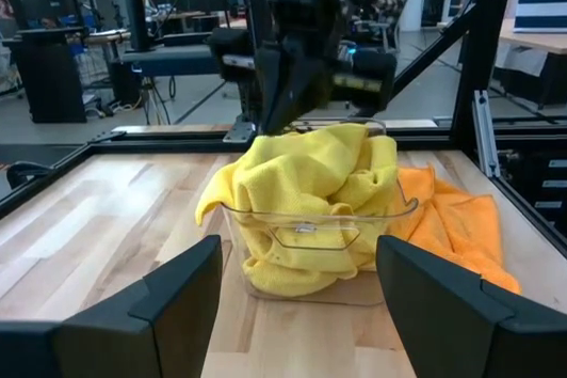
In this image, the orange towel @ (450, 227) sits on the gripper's right.
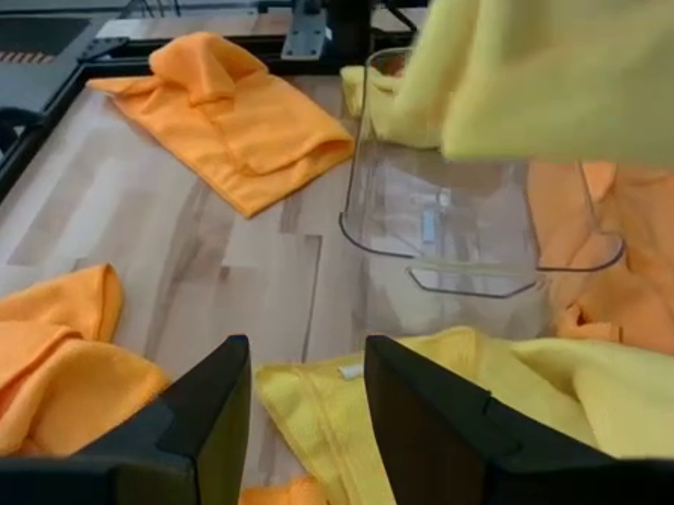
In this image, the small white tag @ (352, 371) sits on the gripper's right.
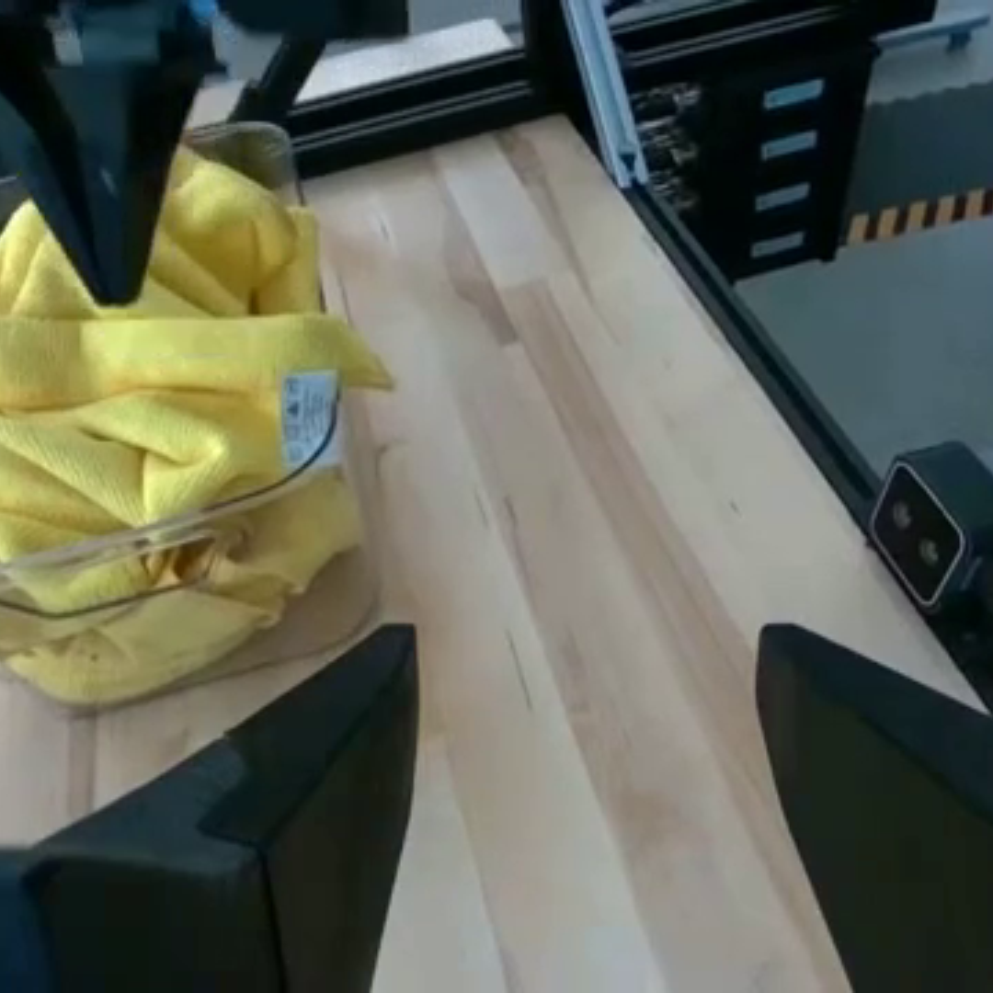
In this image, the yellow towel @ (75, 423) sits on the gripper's left.
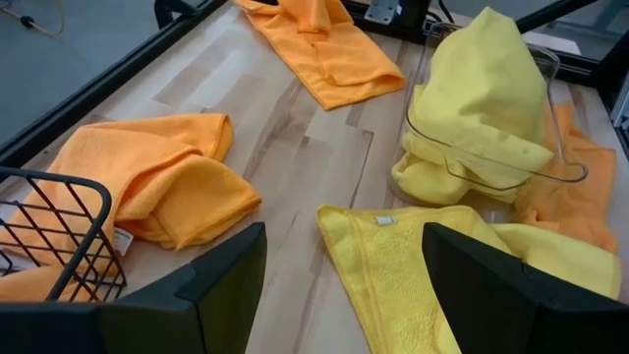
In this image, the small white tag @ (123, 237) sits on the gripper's left.
